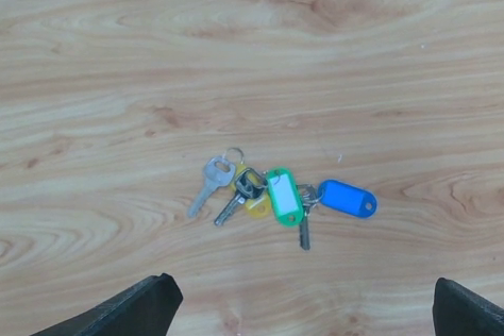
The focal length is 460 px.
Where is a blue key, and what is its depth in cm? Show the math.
Location: (347, 198)
Edges: (318, 188), (376, 209)
Size in pixels = sqrt((376 - 318)^2 + (209 - 188)^2) = 62 px
True size ≈ 4.9 cm
Depth = focal length * true size / size in pixels = 460 * 4.9 / 62 = 36.4 cm
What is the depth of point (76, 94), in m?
0.377
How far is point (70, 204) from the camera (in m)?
0.360
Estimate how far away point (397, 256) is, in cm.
36.1
